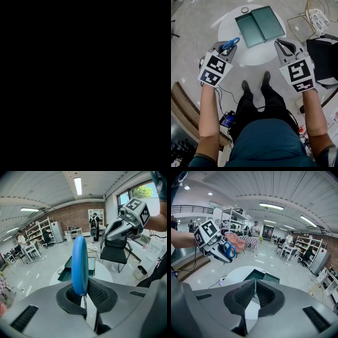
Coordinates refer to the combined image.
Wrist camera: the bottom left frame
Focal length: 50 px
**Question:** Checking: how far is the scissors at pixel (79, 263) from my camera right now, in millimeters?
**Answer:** Measured from the camera, the scissors at pixel (79, 263) is 58 mm away.

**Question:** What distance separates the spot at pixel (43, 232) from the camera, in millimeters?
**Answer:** In camera coordinates, the spot at pixel (43, 232) has a depth of 3140 mm.

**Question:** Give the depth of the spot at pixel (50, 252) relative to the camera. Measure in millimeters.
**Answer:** The spot at pixel (50, 252) appears at a camera distance of 2577 mm.

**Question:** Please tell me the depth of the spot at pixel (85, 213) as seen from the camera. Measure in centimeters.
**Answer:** The camera sees the spot at pixel (85, 213) at a depth of 305.6 cm.

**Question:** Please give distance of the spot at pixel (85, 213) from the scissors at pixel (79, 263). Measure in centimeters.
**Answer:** Measured point to point, the spot at pixel (85, 213) and the scissors at pixel (79, 263) are 429.2 cm apart.

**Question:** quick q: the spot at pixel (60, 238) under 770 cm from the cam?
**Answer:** yep

